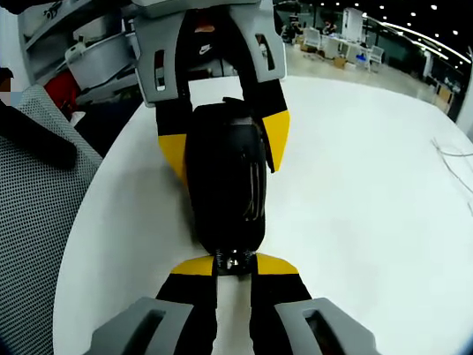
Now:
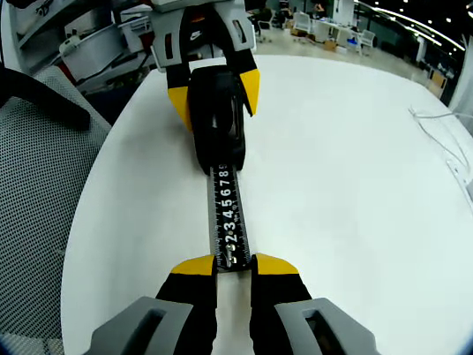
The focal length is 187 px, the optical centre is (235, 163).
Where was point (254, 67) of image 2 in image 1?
[283, 108]
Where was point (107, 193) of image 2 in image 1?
[93, 254]
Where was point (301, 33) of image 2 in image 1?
[311, 49]
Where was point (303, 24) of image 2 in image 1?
[313, 40]
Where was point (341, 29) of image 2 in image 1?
[351, 45]
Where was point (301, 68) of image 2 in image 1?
[320, 94]
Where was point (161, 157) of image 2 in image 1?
[155, 217]
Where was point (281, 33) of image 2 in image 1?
[290, 49]
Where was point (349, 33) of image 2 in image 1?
[358, 50]
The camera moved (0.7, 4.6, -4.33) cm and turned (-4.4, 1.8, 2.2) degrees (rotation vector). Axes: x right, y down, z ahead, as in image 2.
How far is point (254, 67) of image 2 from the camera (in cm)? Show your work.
In image 1: (283, 108)
Lens distortion: too large to triangulate
Estimated depth ≈ 16.7 cm
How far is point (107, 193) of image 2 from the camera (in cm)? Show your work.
In image 1: (93, 254)
Lens distortion: too large to triangulate
Estimated depth ≈ 16.4 cm
